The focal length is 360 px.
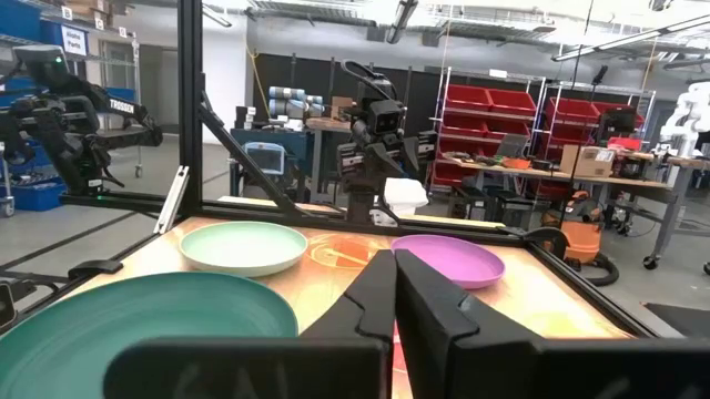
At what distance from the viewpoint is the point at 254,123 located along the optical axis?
8.885 ft

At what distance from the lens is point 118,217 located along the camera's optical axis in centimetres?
287.7

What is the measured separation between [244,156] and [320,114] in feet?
7.827

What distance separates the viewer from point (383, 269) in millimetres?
89

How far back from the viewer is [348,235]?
0.732m

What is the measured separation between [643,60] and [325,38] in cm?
409.6

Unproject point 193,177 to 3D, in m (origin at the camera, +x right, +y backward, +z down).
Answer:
(-0.333, -0.732, -0.049)

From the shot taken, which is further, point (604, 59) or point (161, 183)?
point (604, 59)

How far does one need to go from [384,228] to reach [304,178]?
2.081m

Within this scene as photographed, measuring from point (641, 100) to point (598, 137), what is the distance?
4.460 ft

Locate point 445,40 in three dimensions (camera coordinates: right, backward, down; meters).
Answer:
(1.174, -4.729, -2.133)

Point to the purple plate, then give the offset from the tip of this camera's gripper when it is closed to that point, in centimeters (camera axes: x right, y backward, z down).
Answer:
(447, 258), offset (15.4, -54.2, 8.5)

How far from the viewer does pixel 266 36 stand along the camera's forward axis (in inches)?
186.81

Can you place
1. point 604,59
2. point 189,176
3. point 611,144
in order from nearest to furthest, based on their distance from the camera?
point 189,176 → point 611,144 → point 604,59

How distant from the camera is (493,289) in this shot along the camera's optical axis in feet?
1.837

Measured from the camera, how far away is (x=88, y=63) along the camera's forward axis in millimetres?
3427

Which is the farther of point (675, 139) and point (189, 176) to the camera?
point (675, 139)

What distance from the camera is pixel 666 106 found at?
4372 mm
